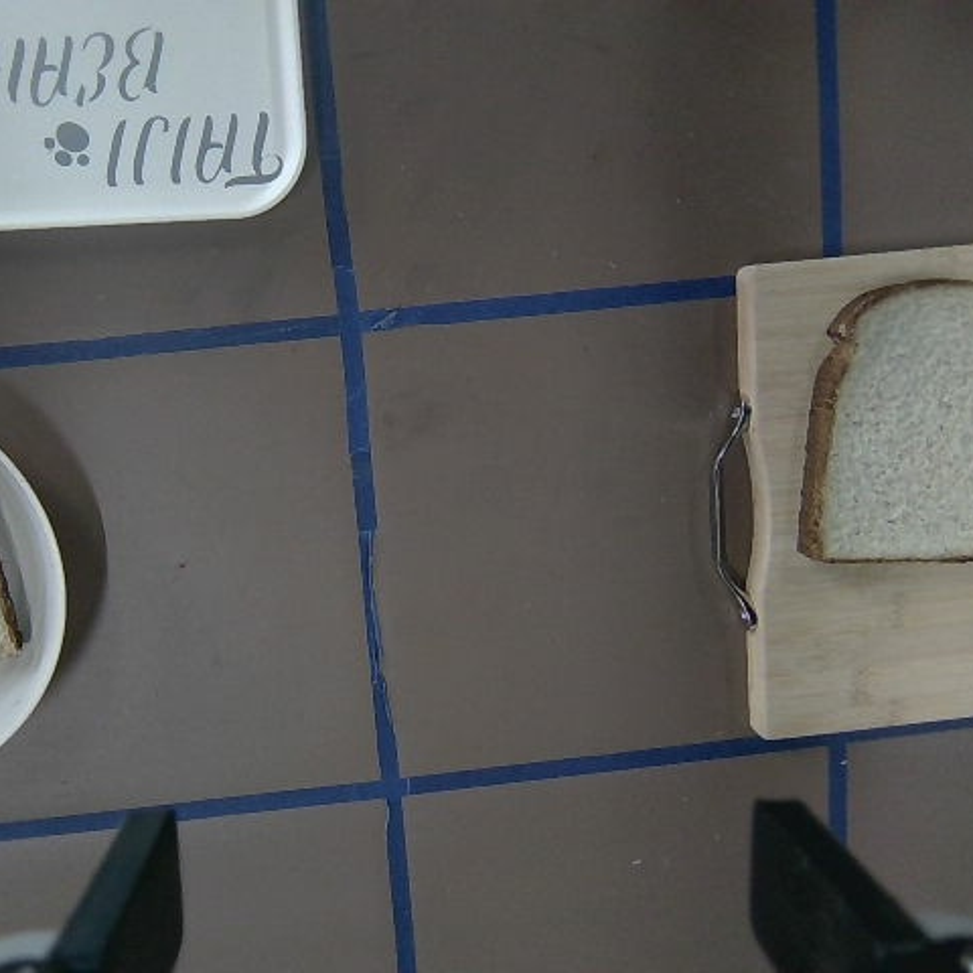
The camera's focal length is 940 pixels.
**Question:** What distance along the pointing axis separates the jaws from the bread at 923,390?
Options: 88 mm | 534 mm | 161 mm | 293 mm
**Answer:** 293 mm

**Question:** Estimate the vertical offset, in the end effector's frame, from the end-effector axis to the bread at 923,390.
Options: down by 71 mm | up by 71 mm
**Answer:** up by 71 mm

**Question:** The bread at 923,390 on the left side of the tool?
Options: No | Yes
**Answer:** No

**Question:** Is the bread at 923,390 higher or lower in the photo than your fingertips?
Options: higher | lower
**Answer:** higher

